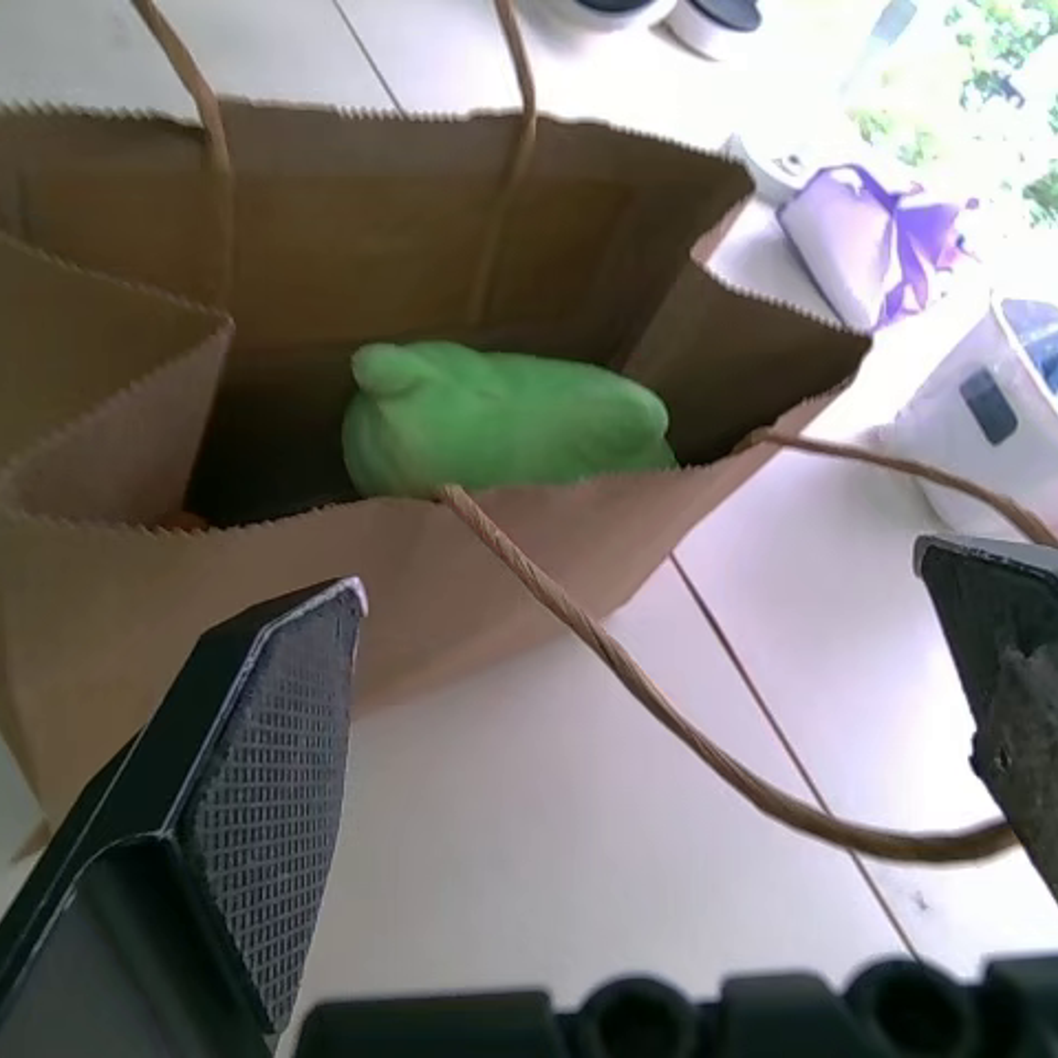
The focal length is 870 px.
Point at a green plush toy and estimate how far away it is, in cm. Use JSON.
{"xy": [446, 413], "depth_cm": 22.8}
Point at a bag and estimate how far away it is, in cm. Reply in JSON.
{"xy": [137, 296], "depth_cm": 14.3}
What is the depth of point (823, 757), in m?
0.346
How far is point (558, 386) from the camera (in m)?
0.231
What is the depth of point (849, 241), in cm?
51.6
